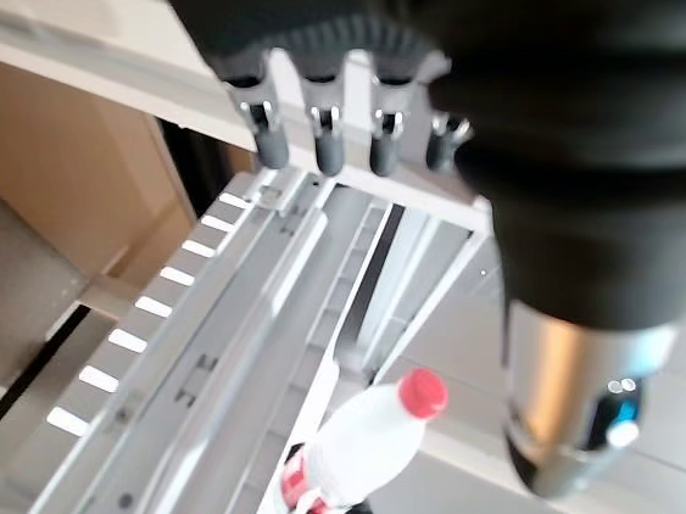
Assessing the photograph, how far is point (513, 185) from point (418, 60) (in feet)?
0.207

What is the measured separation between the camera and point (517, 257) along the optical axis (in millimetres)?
68

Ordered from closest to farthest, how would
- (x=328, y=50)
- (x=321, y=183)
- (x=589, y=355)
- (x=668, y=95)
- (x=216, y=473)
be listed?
(x=668, y=95) < (x=589, y=355) < (x=328, y=50) < (x=216, y=473) < (x=321, y=183)

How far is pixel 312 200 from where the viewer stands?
45.4 centimetres

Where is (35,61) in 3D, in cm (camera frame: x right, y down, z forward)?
(-27.5, -17.5, 37.3)

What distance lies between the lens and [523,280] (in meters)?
0.070

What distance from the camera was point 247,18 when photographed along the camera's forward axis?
83 mm

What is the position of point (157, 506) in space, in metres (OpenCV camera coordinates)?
(-0.127, 0.172, 0.263)

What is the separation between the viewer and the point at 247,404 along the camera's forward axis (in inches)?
12.50

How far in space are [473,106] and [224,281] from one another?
0.354 metres

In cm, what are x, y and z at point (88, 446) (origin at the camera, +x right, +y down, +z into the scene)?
(-18.9, 14.2, 29.2)

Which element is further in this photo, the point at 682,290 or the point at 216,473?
the point at 216,473

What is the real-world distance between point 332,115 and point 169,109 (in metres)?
0.229

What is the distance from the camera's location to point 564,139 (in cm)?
5.4

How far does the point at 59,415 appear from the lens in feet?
1.020

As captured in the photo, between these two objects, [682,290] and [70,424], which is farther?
[70,424]

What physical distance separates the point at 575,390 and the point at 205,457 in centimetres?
29.6

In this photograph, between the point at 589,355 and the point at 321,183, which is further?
the point at 321,183

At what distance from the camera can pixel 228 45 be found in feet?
0.297

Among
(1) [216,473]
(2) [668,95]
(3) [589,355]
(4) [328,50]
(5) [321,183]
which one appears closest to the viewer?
(2) [668,95]

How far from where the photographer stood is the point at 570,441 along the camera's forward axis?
0.076 meters

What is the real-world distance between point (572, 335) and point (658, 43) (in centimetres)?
4.6

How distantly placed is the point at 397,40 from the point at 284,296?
31.5cm
